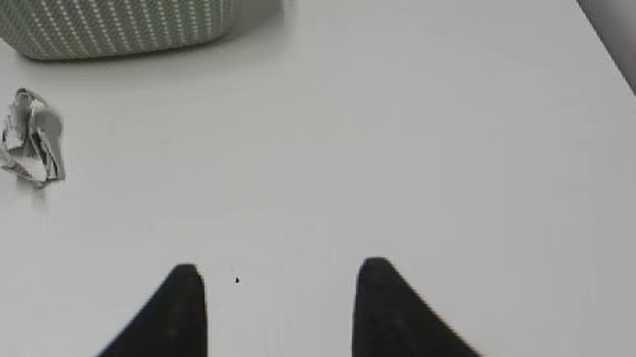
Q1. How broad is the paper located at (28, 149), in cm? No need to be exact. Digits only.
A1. 4

